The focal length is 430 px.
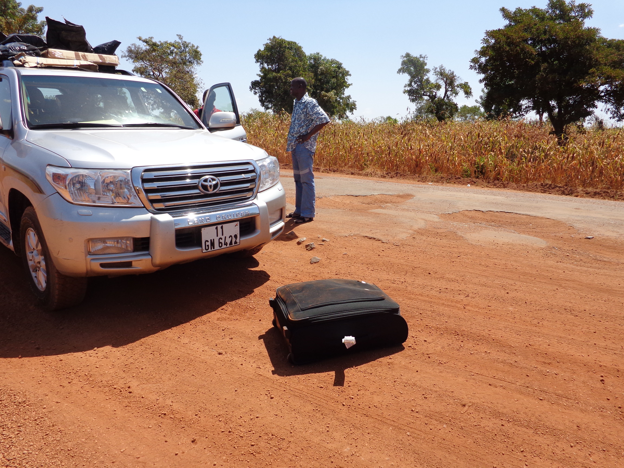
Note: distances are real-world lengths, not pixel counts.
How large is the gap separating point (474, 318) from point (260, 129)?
45.2 ft

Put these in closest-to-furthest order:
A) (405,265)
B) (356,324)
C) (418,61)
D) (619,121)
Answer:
1. (356,324)
2. (405,265)
3. (619,121)
4. (418,61)

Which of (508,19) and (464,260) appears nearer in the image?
(464,260)

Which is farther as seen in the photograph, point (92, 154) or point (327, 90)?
point (327, 90)

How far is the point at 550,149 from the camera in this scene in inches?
392

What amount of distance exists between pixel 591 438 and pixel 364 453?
1.11 m

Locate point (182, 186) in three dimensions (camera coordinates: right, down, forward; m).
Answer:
(-0.92, -0.34, 3.04)

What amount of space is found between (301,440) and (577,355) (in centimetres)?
192

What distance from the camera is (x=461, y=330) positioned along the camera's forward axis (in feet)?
10.0

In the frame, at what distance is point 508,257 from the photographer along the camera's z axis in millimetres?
4523

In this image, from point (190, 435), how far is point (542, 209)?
20.5 ft

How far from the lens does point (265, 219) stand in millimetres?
3520

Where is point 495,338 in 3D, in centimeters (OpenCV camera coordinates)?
(127, 72, 296)

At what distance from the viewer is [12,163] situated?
3.23 meters

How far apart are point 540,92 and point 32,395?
873 inches

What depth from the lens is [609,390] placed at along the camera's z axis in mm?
2410

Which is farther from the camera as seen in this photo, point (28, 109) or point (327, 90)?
point (327, 90)

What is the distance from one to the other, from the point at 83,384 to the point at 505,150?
1032cm

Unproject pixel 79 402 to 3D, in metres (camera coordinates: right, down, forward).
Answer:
(-1.24, 0.90, 2.27)

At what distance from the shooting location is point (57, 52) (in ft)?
15.5

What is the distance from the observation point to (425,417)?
2184 millimetres

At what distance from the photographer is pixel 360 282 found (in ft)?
10.6

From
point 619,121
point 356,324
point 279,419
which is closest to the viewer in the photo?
point 279,419
